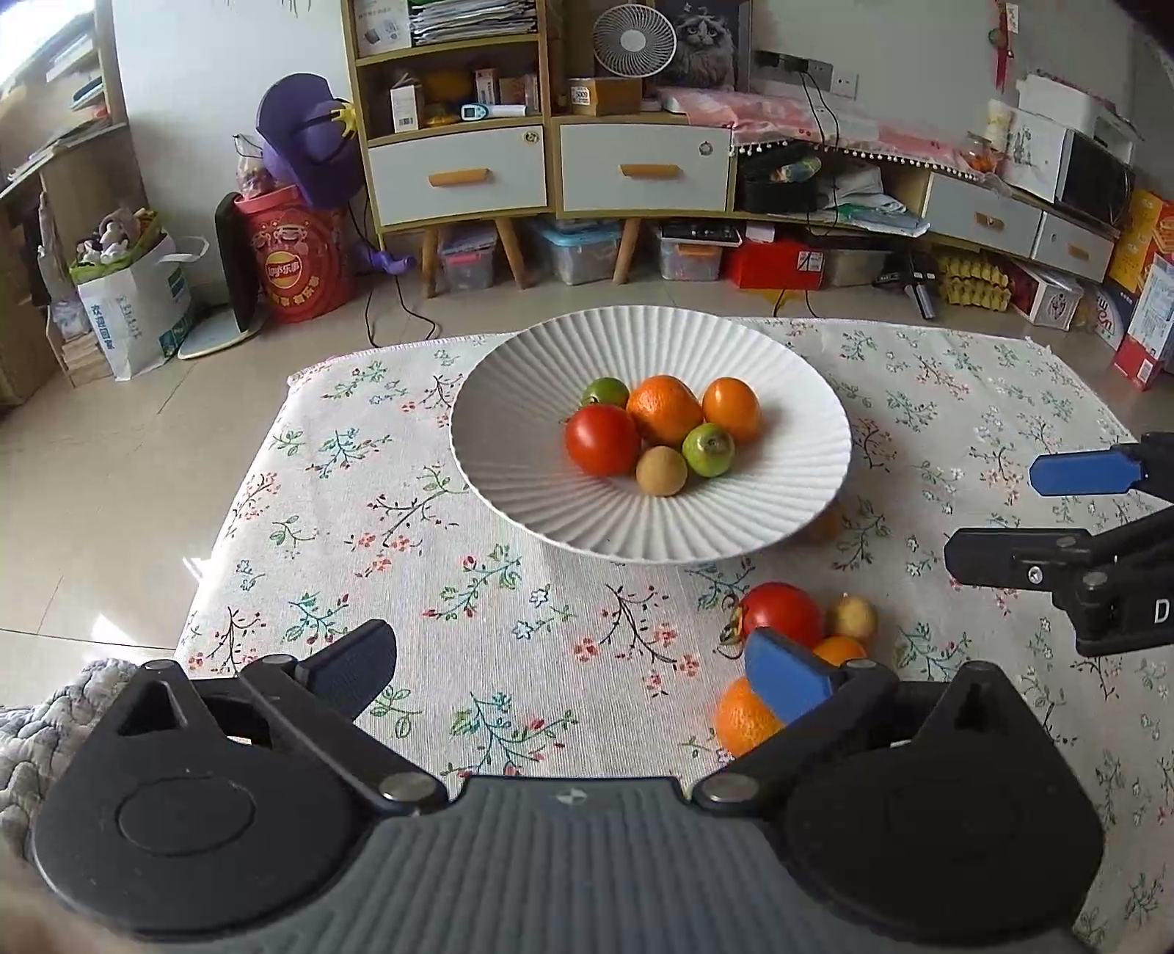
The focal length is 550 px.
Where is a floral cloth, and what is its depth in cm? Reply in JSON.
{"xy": [367, 529], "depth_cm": 27.9}
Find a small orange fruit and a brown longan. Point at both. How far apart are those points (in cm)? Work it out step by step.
Small orange fruit: pixel (732, 409), depth ≈ 27.0 cm
Brown longan: pixel (661, 470), depth ≈ 26.4 cm
Gap across the image ≈ 5.1 cm
Depth gap = 27.0 − 26.4 = 0.6 cm
Straight-line distance = √(gap across the image² + depth gap²) = √(5.1² + 0.6²) = 5.1 cm
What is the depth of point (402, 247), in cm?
110.3
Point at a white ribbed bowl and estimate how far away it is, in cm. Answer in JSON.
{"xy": [514, 470], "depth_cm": 26.3}
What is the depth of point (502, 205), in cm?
100.8
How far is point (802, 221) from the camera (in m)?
1.041
